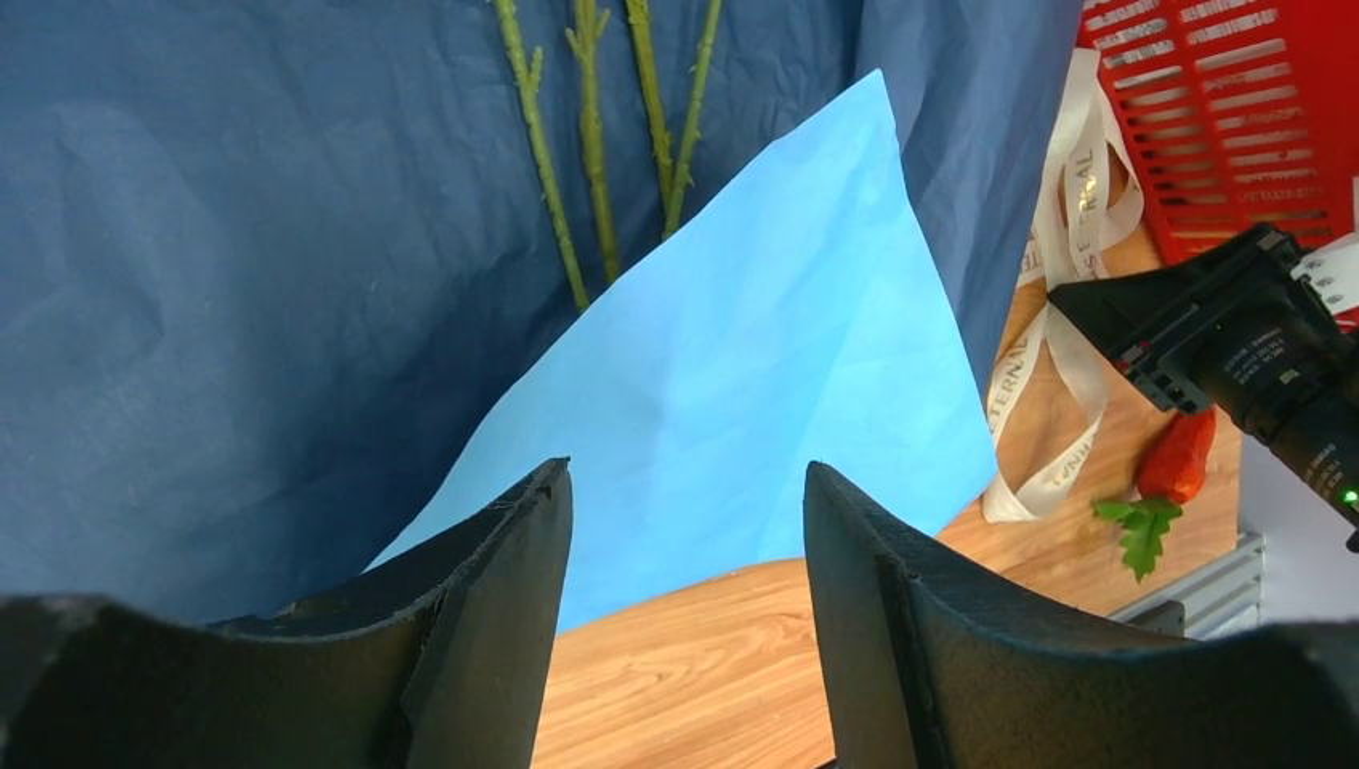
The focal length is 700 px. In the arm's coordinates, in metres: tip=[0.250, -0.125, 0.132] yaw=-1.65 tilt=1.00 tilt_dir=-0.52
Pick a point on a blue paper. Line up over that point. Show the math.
Blue paper: pixel (762, 359)
Going straight down, the gripper lands at: (547, 440)
Offset right in the picture ≈ 0.081 m
Offset up in the picture ≈ 0.027 m
Picture right, in the arm's axes = (cos(yaw), sin(yaw)) = (cos(-1.65), sin(-1.65)) = (-0.079, -0.997)
Picture up, in the arm's axes = (-sin(yaw), cos(yaw)) = (0.997, -0.079)
Move = offset right * picture right + offset up * picture up = 0.081 * (-0.079, -0.997) + 0.027 * (0.997, -0.079) = (0.021, -0.083) m
Target = tip + move = (0.250, -0.125) + (0.021, -0.083) = (0.271, -0.208) m
Length of the move = sqrt(0.021^2 + (-0.083)^2) = 0.086 m
Lined up to begin with (within 0.02 m)? 0.086 >= 0.02, so no
